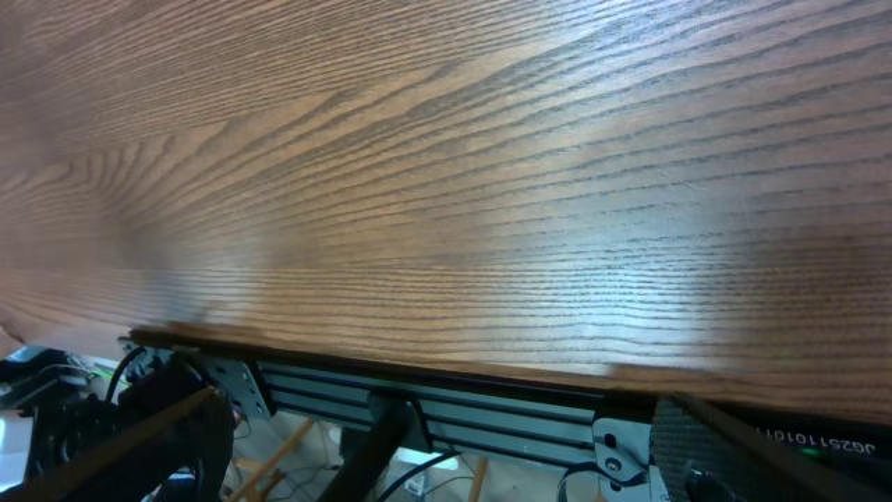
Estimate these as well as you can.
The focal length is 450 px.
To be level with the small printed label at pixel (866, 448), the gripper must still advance 81 millimeters.
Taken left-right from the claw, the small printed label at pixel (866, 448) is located 196 millimeters to the right.
